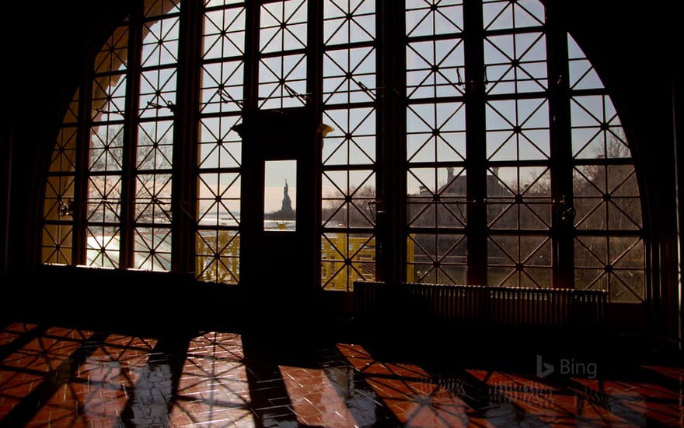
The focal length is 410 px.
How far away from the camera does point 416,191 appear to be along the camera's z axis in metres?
7.83

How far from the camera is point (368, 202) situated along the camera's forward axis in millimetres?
7734

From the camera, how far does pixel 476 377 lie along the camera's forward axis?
520 centimetres

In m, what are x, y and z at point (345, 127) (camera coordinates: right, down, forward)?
(0.07, -1.72, 8.24)

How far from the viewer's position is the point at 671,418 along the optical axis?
13.5 feet

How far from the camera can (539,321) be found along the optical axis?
652 centimetres

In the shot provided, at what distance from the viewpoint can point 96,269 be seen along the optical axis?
340 inches

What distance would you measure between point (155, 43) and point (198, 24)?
1190 millimetres

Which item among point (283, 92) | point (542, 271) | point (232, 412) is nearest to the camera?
point (232, 412)

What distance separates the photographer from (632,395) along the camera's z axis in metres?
4.64

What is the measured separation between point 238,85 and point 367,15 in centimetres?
305

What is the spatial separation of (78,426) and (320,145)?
18.9 feet

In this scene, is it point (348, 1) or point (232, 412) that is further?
point (348, 1)

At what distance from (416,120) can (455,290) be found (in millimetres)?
3239

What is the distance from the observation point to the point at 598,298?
20.6ft

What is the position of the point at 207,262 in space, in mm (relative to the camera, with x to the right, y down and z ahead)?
(-2923, 1053, 8984)

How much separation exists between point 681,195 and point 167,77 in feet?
32.5

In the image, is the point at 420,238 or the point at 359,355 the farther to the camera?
the point at 420,238

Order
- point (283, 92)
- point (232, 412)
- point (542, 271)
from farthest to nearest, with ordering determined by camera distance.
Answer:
point (283, 92), point (542, 271), point (232, 412)

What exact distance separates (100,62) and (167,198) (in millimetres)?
4223

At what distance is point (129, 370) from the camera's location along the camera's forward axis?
5363 mm

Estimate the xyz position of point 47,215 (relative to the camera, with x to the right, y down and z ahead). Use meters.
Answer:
(-7.30, 0.05, 10.29)

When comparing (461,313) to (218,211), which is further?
(218,211)
